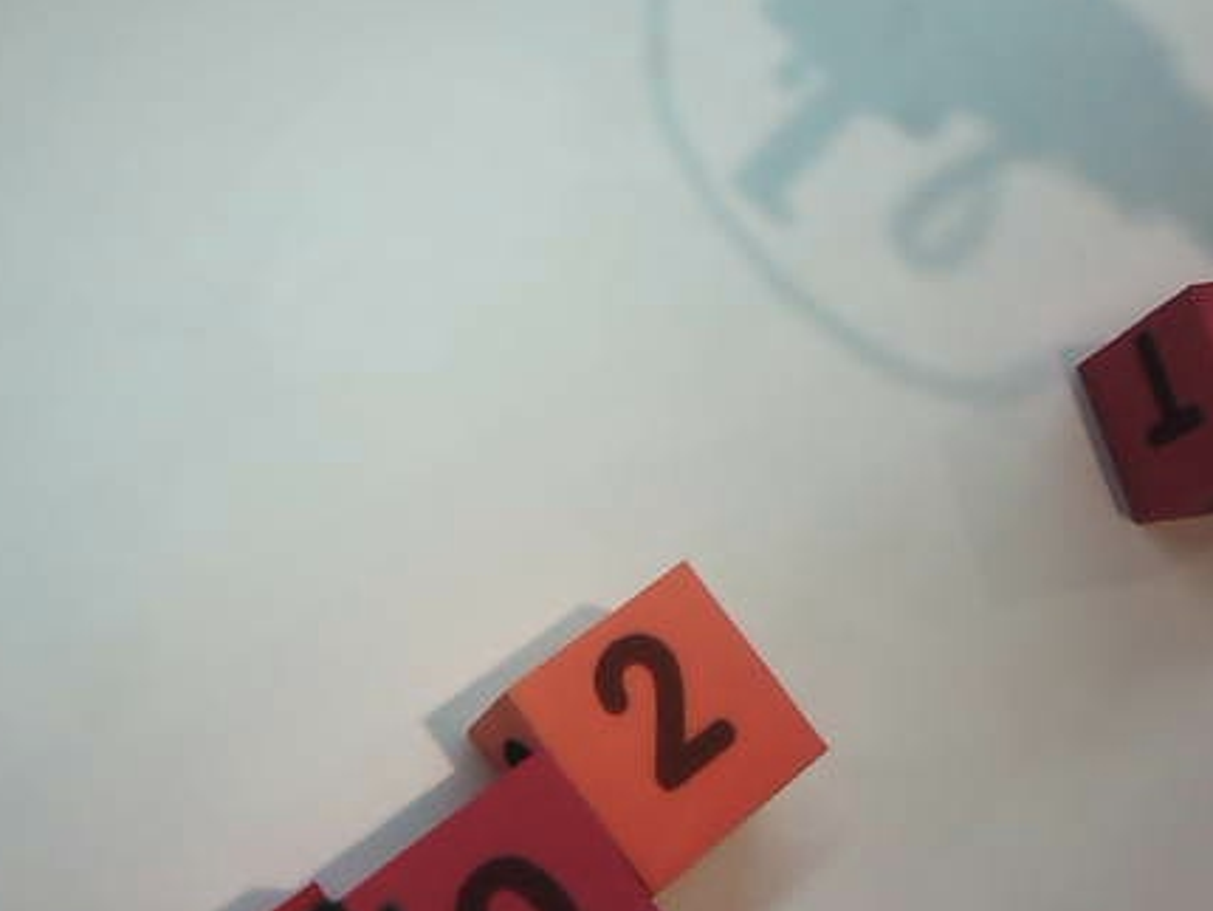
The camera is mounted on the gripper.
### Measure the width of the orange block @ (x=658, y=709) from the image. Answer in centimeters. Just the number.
4.9

